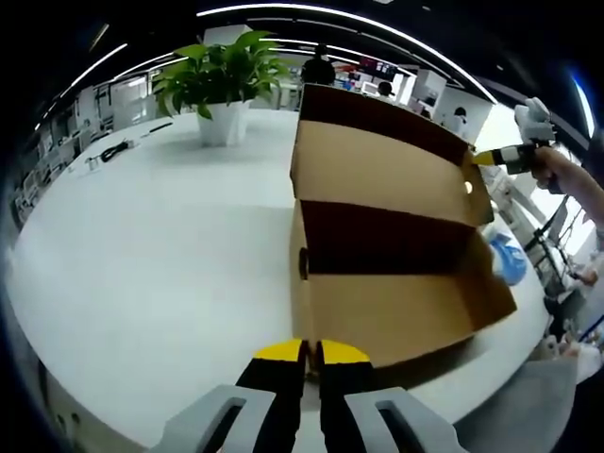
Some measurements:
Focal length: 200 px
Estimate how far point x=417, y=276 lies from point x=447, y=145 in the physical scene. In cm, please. 23.3 centimetres
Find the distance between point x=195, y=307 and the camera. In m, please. 0.188 metres
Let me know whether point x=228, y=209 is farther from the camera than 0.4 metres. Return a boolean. false
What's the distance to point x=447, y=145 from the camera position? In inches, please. 9.9 inches
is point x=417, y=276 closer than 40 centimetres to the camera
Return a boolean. true
